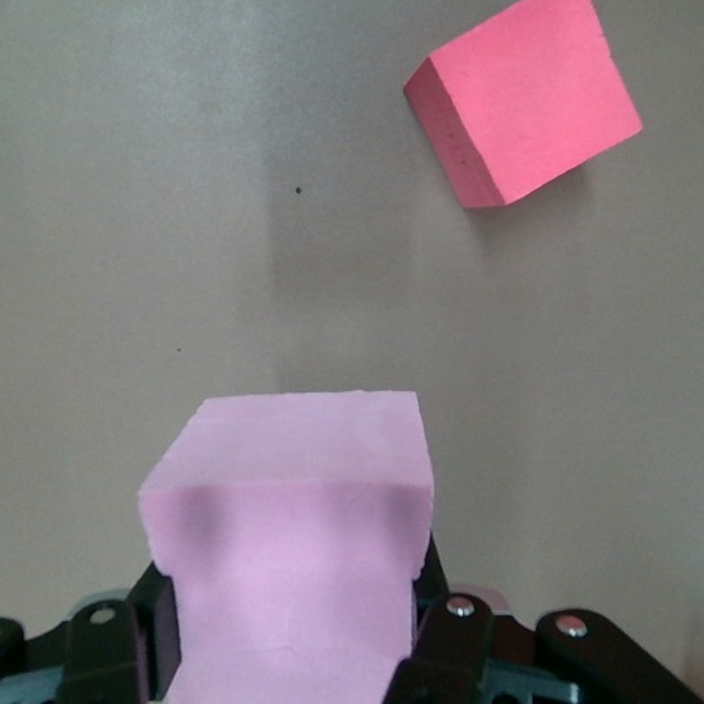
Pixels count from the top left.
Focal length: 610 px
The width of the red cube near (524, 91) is 8 cm.
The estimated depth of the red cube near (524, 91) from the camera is 21 cm.
